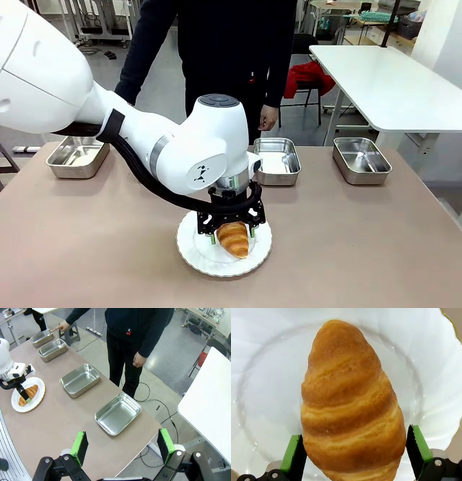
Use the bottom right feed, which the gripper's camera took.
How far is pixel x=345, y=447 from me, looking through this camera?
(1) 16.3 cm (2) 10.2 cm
2

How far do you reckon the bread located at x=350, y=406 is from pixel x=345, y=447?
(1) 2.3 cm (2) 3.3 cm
1

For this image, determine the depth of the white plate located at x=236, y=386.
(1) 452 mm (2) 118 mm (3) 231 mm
2

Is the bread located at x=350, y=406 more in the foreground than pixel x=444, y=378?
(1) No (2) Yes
2

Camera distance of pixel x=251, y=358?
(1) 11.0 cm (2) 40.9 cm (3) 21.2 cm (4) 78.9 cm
1

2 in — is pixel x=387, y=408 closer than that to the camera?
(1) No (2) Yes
1

